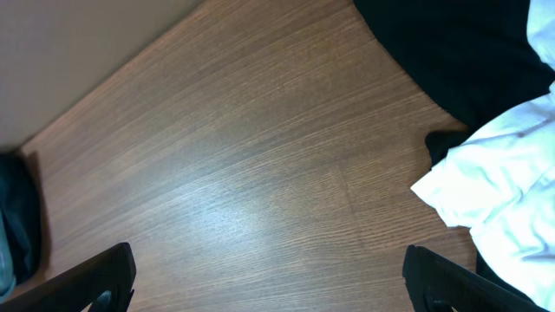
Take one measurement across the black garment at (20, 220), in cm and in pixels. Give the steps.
Actual size ≈ 24.1 cm
Edge pixels: (17, 158), (23, 281)
Size in pixels = √((23 − 17)² + (281 − 158)²) = 123 px
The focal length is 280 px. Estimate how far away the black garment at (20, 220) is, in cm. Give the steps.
Depth = focal length × actual size ÷ size in pixels = 280 × 24.1 ÷ 123 = 54.9 cm
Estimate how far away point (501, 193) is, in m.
0.232
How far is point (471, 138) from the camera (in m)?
0.245
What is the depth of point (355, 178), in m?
0.307
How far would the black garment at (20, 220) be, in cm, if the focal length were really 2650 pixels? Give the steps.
Depth = focal length × actual size ÷ size in pixels = 2650 × 24.1 ÷ 123 = 519.2 cm
